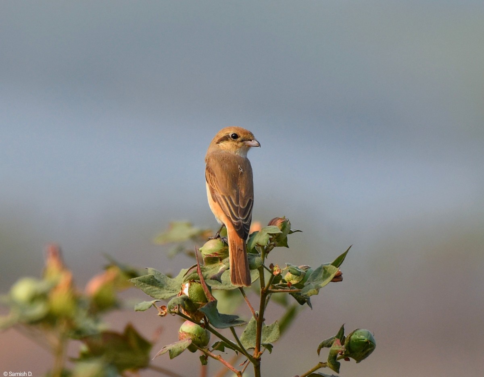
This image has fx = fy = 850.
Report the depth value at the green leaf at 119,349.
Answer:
The depth is 93.9 cm.
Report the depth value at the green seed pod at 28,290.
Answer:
The depth is 83.4 cm.
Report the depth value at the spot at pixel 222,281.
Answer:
The depth is 98.1 cm.
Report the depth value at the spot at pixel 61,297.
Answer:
The depth is 82.8 cm.
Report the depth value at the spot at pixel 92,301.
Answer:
The depth is 86.0 cm.
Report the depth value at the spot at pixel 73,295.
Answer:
The depth is 83.6 cm.
